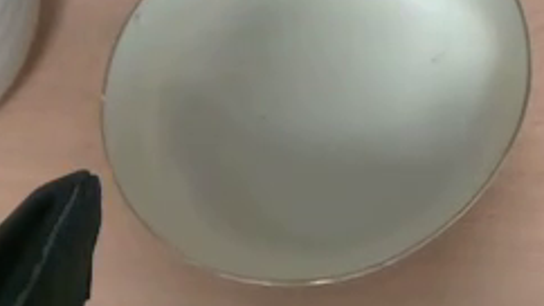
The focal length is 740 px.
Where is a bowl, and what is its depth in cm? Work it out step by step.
Location: (315, 84)
Endpoints: (104, 90), (529, 90)
Span in the image = 529 - 104 = 425 px
Actual span ~ 15.8 cm
Depth = focal length * actual span / span in the image = 740 * 15.8 / 425 = 27.5 cm
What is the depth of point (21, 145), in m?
0.30
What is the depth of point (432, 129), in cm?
27.0
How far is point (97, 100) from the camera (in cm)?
30.7
